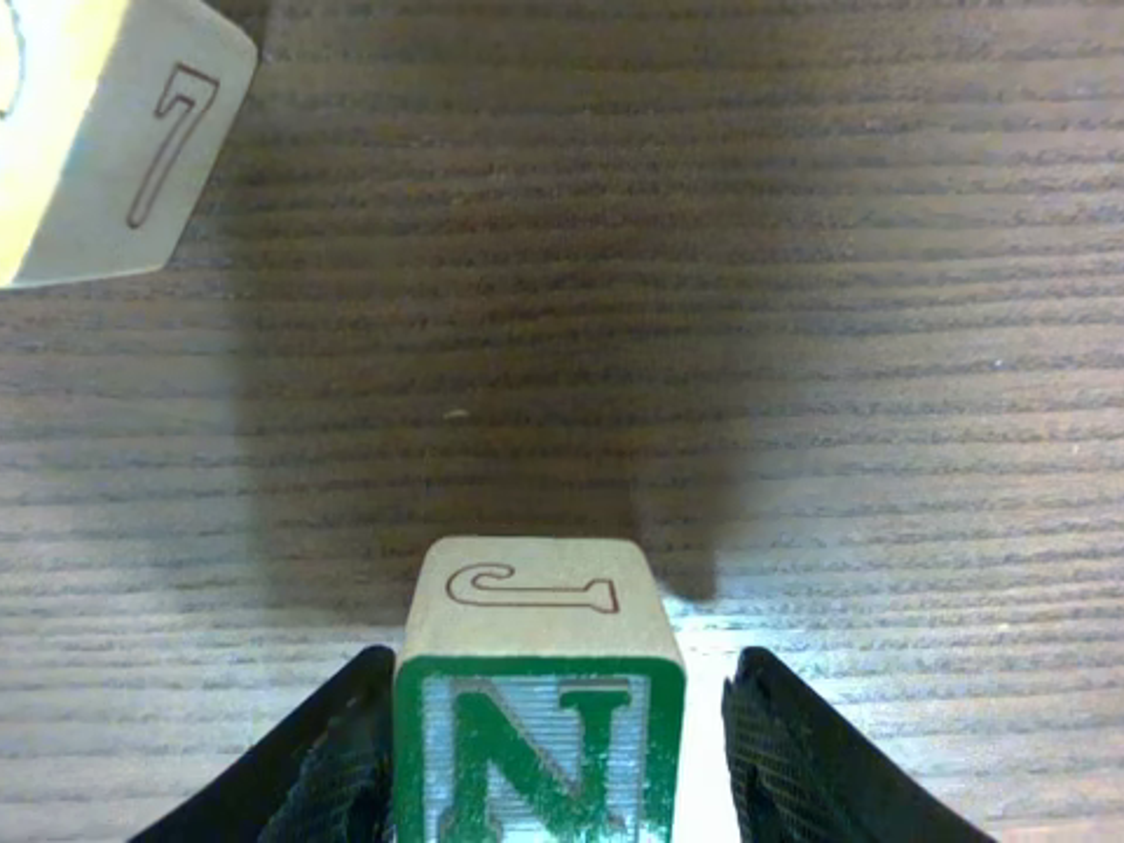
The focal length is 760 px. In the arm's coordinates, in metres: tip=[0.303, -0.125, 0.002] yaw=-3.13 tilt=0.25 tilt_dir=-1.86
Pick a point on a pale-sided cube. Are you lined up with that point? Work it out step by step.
Pale-sided cube: at (539, 670)
Where the gripper would land: (551, 690)
Gap right in the image ≈ -0.002 m
Gap up in the image ≈ 0.013 m
Image right, in the arm's axes = (cos(yaw), sin(yaw)) = (cos(-3.13), sin(-3.13)) = (-1.000, -0.012)
Image up, in the arm's axes = (-sin(yaw), cos(yaw)) = (0.012, -1.000)
Move = gap right × image right + gap up × image up = -0.002 × (-1.000, -0.012) + 0.013 × (0.012, -1.000) = (0.002, -0.013) m
Target = tip + move = (0.303, -0.125) + (0.002, -0.013) = (0.305, -0.138) m
Length of the move = √(0.002² + (-0.013)²) = 0.013 m
Lined up (within 0.02 m)? 0.013 < 0.02, so yes
